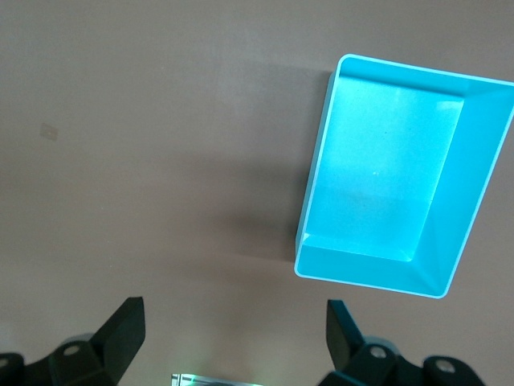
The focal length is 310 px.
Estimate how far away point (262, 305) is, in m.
0.603
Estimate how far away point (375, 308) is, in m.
0.597
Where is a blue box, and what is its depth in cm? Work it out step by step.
Location: (475, 184)
Edge pixels: (382, 289), (426, 68)
Size in pixels = sqrt((426 - 382)^2 + (289 - 68)^2) = 225 px
Physical size: about 32.4 cm
Distance = focal length * physical size / size in pixels = 310 * 32.4 / 225 = 44.6 cm
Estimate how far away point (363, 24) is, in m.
0.472
